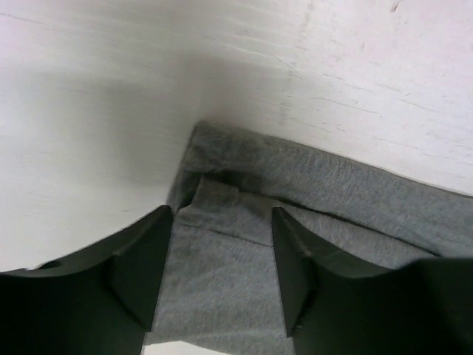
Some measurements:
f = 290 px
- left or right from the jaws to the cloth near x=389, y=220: right
